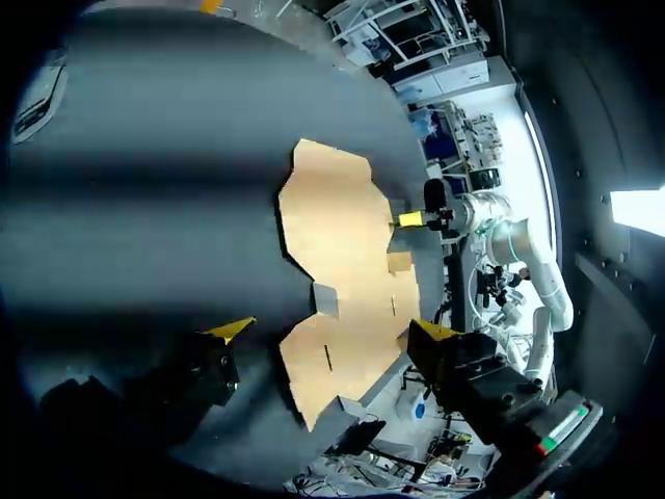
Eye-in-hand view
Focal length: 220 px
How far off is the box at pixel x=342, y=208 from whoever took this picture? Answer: 12.3 inches
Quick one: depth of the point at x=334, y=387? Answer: 10.2 inches
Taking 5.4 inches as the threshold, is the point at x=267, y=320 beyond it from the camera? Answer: yep
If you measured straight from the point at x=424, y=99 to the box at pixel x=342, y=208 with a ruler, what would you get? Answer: 181.4 inches
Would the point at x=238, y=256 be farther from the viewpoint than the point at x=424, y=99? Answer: nope
